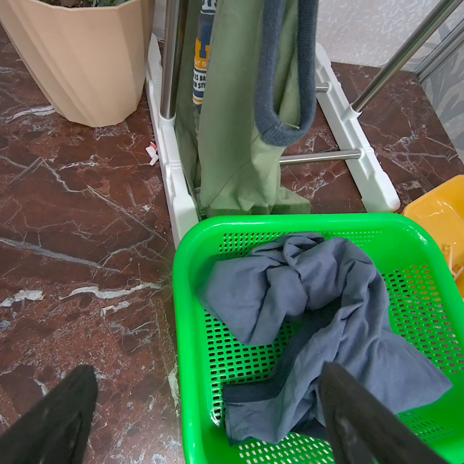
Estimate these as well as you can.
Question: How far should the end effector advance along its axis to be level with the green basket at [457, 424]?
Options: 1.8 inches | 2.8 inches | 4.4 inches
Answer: 4.4 inches

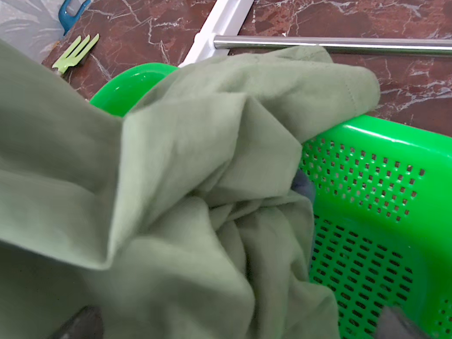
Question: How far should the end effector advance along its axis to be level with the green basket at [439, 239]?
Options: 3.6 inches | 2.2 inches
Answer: 3.6 inches

